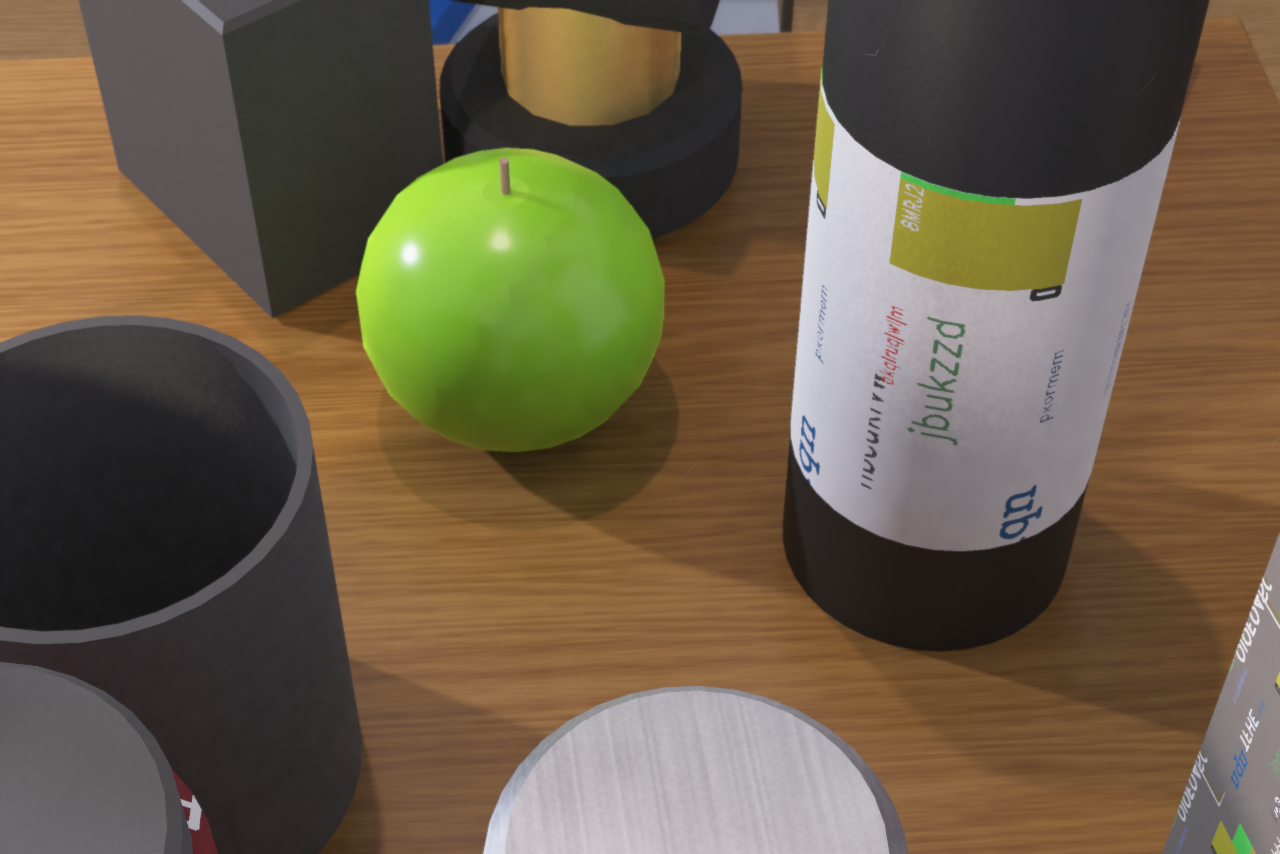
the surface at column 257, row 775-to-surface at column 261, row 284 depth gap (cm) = 15.2
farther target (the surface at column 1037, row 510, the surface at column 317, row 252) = surface at column 317, row 252
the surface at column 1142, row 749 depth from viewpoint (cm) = 49.2
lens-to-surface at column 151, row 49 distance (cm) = 56.3
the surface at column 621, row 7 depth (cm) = 56.1
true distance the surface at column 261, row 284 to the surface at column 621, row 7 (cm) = 13.1
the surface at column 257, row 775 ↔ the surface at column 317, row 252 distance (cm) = 20.1
